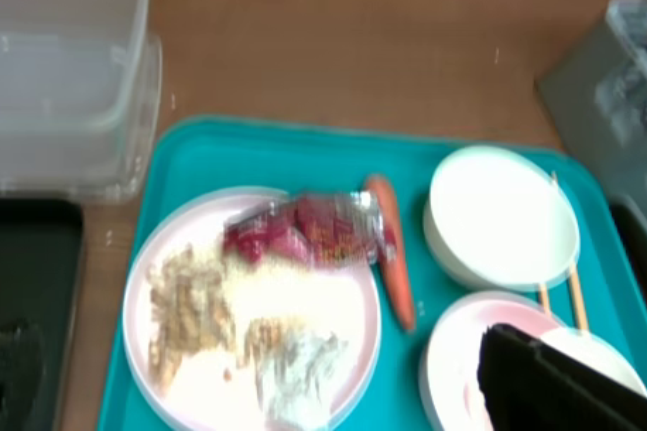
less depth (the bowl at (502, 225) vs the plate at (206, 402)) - the plate
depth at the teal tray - 16.5in
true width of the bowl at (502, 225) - 4.9in
